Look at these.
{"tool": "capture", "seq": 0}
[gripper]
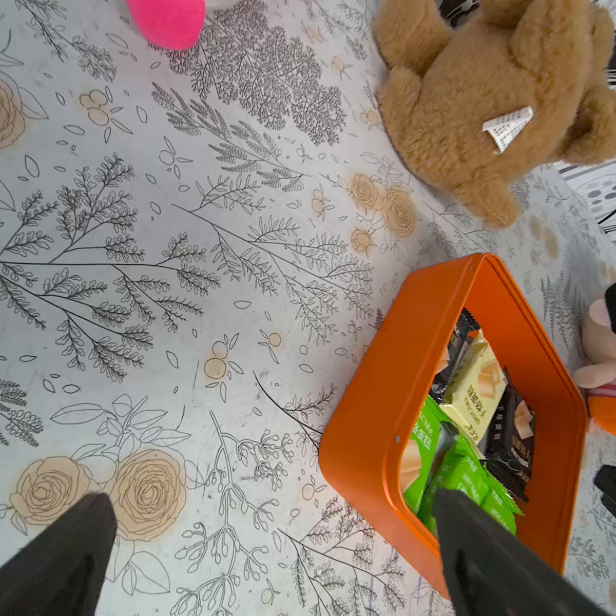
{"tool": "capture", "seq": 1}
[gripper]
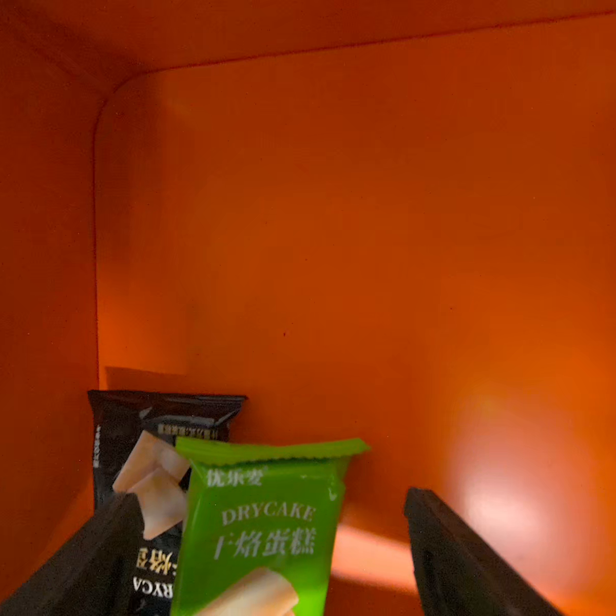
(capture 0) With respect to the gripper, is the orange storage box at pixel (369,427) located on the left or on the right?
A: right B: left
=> A: right
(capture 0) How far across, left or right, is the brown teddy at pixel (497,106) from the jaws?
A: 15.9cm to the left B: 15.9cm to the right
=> B: 15.9cm to the right
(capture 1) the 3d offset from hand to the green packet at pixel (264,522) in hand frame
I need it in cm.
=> 0.0cm to the left, 0.2cm down, 0.3cm back.
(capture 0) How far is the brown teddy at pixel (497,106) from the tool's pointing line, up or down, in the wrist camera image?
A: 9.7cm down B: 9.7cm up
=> B: 9.7cm up
